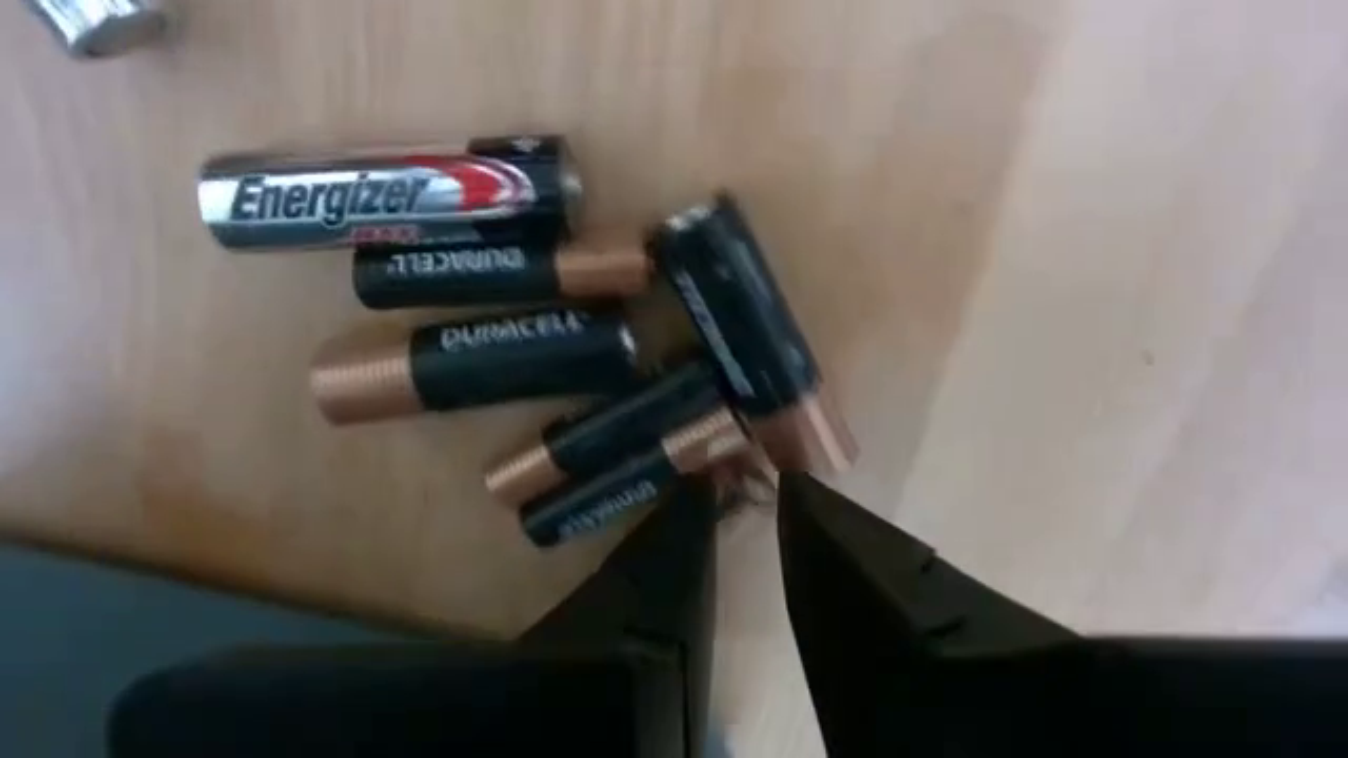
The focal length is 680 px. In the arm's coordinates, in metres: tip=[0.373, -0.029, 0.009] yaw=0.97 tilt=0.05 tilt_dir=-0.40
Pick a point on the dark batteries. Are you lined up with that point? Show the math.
Dark batteries: pixel (727, 445)
Going straight down, the gripper lands at: (742, 481)
Offset right in the picture ≈ -0.003 m
Offset up in the picture ≈ 0.008 m
Picture right, in the arm's axes = (cos(yaw), sin(yaw)) = (cos(0.97), sin(0.97)) = (0.565, 0.825)
Picture up, in the arm's axes = (-sin(yaw), cos(yaw)) = (-0.825, 0.565)
Move = offset right × picture right + offset up × picture up = -0.003 × (0.565, 0.825) + 0.008 × (-0.825, 0.565) = (-0.008, 0.002) m
Goal = tip + move = (0.373, -0.029) + (-0.008, 0.002) = (0.365, -0.027) m
Length of the move = √((-0.008)² + 0.002²) = 0.008 m
Lined up (within 0.02 m)? 0.008 < 0.02, so yes
